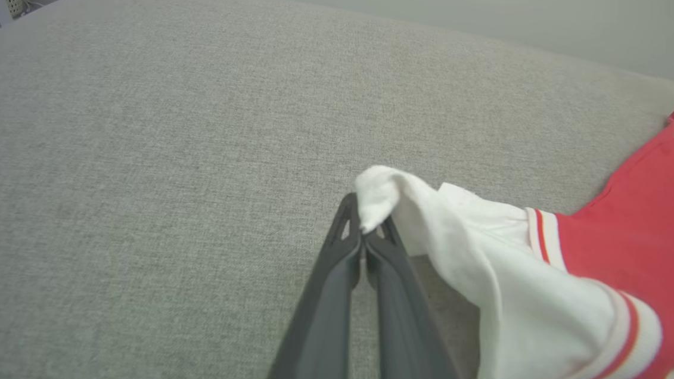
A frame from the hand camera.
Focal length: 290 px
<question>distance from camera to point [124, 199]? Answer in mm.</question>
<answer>approx. 150 mm</answer>
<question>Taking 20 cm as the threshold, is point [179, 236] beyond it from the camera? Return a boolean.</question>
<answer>false</answer>
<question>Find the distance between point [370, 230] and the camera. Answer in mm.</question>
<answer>approx. 82 mm</answer>
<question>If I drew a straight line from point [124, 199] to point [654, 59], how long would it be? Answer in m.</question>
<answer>approx. 0.956 m</answer>
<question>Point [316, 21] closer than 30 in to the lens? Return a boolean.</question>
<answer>true</answer>
